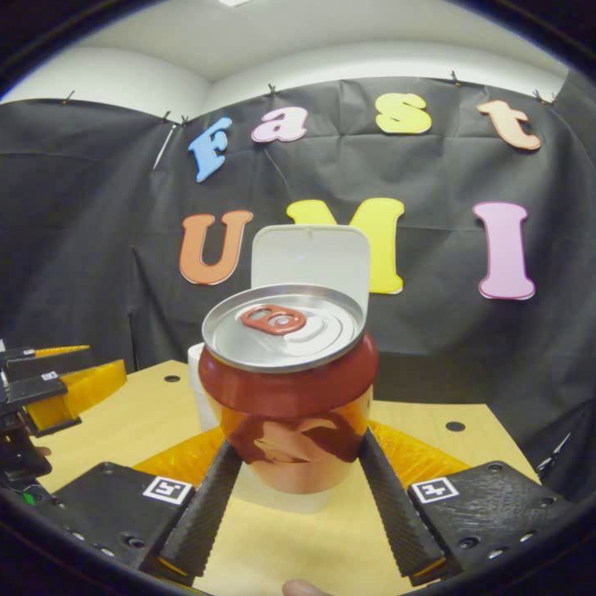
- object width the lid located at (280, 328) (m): 0.055
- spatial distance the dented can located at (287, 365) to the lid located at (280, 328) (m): 0.017
